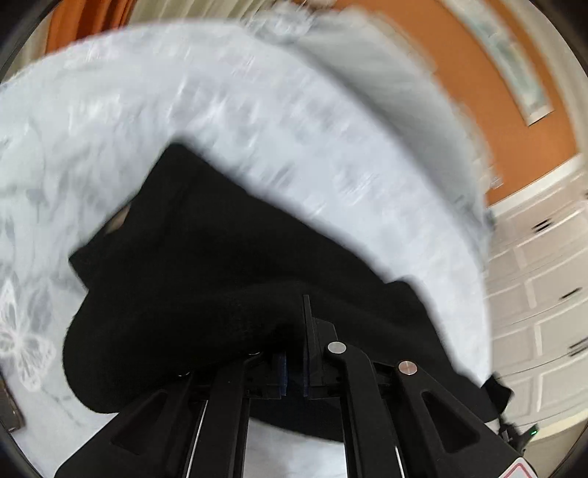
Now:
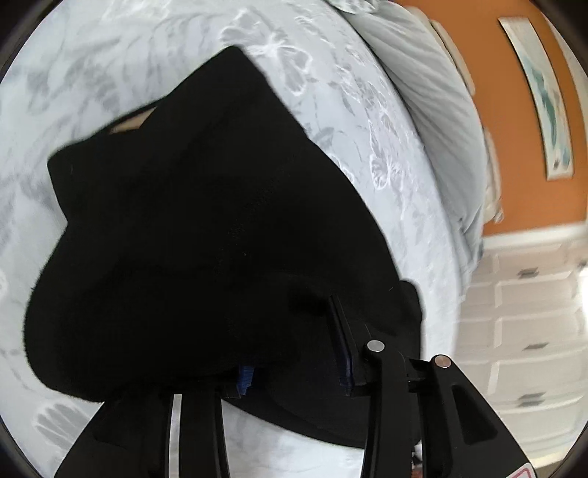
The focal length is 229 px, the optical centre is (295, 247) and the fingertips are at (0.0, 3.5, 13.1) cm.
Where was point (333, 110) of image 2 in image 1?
[286, 148]
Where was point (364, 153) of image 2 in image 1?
[326, 177]
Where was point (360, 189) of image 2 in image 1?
[327, 214]
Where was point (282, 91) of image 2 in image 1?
[230, 153]
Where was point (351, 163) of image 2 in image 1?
[314, 191]
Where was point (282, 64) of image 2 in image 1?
[227, 126]
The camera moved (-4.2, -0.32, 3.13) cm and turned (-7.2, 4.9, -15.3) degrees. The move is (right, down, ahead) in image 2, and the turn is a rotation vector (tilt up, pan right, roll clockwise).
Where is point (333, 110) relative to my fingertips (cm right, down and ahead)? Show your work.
Match in image 1: (286, 148)
Lens distortion: too large to triangulate
Depth ≈ 24.2 cm
Right of the camera ≈ 4.6 cm
Down from the camera ≈ -16.8 cm
Offset = (right, down, depth) - fingertips = (4.6, -16.8, 24.2) - (0.0, 3.5, 13.1) = (4.6, -20.3, 11.1) cm
Between the fingers? no
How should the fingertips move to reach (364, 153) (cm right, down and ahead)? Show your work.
Match in image 1: (326, 177)
Lens distortion: too large to triangulate
Depth ≈ 28.4 cm
Right of the camera ≈ 9.4 cm
Down from the camera ≈ -12.8 cm
Offset = (right, down, depth) - fingertips = (9.4, -12.8, 28.4) - (0.0, 3.5, 13.1) = (9.4, -16.3, 15.3) cm
Between the fingers? no
